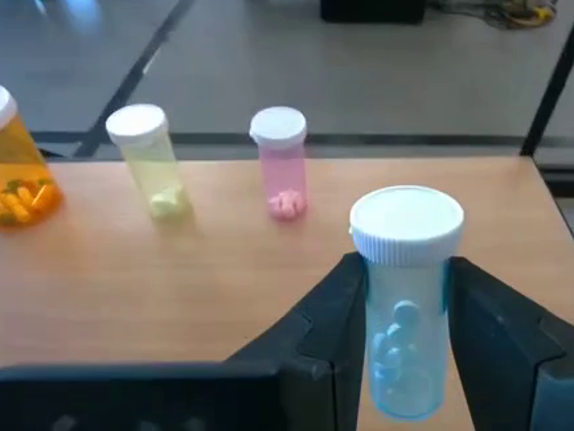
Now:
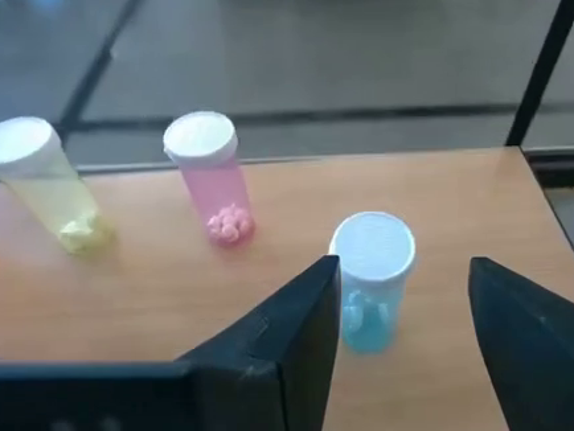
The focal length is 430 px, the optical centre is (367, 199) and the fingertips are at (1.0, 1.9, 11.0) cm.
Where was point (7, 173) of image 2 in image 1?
[131, 144]
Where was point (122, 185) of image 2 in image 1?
[195, 169]
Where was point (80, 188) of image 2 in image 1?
[173, 164]
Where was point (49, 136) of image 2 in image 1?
[163, 118]
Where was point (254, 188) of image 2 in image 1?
[310, 175]
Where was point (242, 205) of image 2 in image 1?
[299, 188]
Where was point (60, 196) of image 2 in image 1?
[159, 169]
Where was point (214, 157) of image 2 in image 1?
[289, 142]
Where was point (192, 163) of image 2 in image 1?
[272, 144]
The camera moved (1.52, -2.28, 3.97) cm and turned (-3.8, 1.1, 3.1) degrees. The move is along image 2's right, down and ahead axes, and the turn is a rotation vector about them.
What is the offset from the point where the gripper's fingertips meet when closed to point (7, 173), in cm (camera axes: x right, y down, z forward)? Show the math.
In image 1: (131, 144)
Lens distortion: small
Corrected for the turn = (131, 144) rotated by (3.8, -1.1, -3.1) degrees = (114, 127)
Shift in x = 114 - 7 = 107 px
Pixels from centre = 114 - 367 = -253 px
Depth = (focal length · move right - pixels from centre · move ahead) / shift = (430 · 1.52 - (-253) · 3.97) / 107 = (653.6 - (-1004.41)) / 107 = 1658.01 / 107 = 15.5 cm
Right of the camera ≈ -13.2 cm
Down from the camera ≈ -0.9 cm
Offset = (right, down, depth) - fingertips = (-13.2, -0.9, 15.5) - (1.0, 1.9, 11.0) = (-14.2, -2.8, 4.5) cm
Is that point where the fingertips would close? no
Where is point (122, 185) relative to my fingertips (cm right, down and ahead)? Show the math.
In image 1: (195, 169)
Lens distortion: small
Corrected for the turn = (195, 169) rotated by (3.8, -1.1, -3.1) degrees = (182, 150)
Shift in x = 182 - 122 = 60 px
Pixels from centre = 182 - 367 = -185 px
Depth = (focal length · move right - pixels from centre · move ahead) / shift = (430 · 1.52 - (-185) · 3.97) / 60 = (653.6 - (-734.45)) / 60 = 1388.05 / 60 = 23.1 cm
Right of the camera ≈ -13.3 cm
Down from the camera ≈ -0.8 cm
Offset = (right, down, depth) - fingertips = (-13.3, -0.8, 23.1) - (1.0, 1.9, 11.0) = (-14.3, -2.7, 12.1) cm
Is that point where the fingertips would close? no
